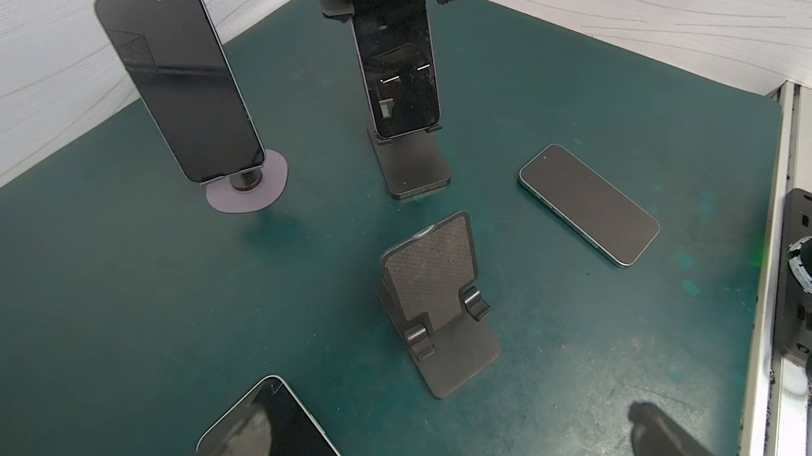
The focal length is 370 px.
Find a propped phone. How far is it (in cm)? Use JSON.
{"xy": [177, 75], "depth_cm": 30.3}
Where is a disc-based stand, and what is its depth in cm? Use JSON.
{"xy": [263, 190], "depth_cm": 40.4}
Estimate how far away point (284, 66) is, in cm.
51.6
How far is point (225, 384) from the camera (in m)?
0.305
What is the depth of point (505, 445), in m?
0.289
